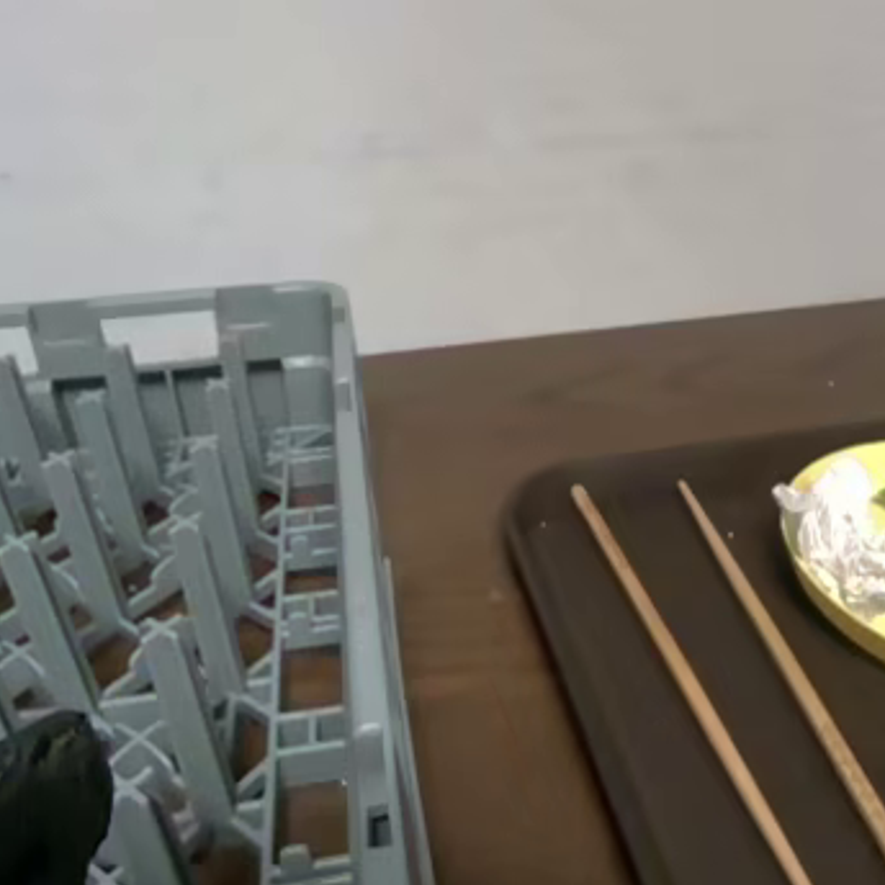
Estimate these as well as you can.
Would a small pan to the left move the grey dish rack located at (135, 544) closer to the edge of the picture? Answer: No.
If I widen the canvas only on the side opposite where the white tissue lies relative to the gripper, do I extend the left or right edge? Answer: Left.
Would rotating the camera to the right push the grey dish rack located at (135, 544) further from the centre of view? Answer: Yes.
